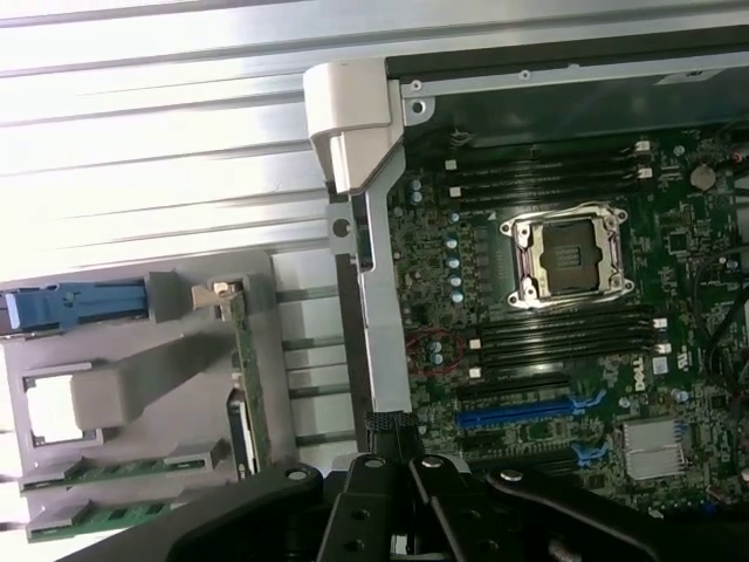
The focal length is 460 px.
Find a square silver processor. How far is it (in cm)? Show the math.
Position in the image: (568, 248)
Endpoints: (516, 260), (621, 249)
Apparent size = sqrt((621 - 516)^2 + (260 - 249)^2) = 106 px
Physical size ≈ 8.3 cm
Distance from the camera = focal length * physical size / apparent size = 460 * 8.3 / 106 = 36.0 cm
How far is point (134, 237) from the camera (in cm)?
37.0
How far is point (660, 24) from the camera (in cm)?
37.1
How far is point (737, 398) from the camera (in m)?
0.363
